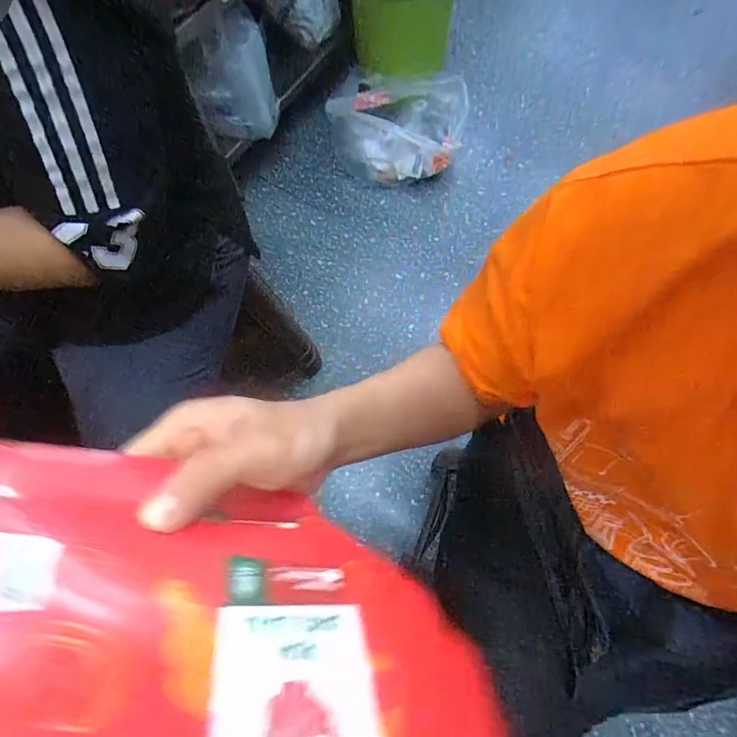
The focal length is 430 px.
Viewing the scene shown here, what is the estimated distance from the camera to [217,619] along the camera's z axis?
176 mm

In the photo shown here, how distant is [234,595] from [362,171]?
150.9 cm

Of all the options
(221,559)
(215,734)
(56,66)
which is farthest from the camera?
(56,66)

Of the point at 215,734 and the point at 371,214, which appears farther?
the point at 371,214

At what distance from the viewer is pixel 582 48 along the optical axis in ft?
4.80

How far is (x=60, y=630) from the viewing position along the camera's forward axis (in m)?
0.15

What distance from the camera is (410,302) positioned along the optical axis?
1387 mm

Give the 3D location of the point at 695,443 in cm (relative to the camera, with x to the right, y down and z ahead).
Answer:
(17.9, 4.1, 23.4)

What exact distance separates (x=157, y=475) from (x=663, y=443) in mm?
280

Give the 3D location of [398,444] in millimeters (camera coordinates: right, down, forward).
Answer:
(25, 64, 363)

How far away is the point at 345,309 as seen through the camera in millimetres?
1404

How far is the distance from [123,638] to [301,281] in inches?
53.35

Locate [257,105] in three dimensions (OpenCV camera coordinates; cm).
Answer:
(-34.7, -82.0, 133.4)

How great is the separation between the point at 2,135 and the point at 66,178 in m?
0.05

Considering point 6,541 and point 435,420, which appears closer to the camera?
point 6,541

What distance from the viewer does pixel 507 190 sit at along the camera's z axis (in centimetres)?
144.1

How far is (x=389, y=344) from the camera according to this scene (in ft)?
4.43

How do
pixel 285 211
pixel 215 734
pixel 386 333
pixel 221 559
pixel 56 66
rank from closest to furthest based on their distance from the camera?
1. pixel 215 734
2. pixel 221 559
3. pixel 56 66
4. pixel 386 333
5. pixel 285 211

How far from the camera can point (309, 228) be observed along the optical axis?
1.49 meters

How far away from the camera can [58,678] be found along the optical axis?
0.14m

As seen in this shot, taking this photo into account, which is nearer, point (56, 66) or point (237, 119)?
point (56, 66)

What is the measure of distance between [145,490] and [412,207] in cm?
142.8

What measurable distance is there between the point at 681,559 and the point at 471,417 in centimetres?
20.5
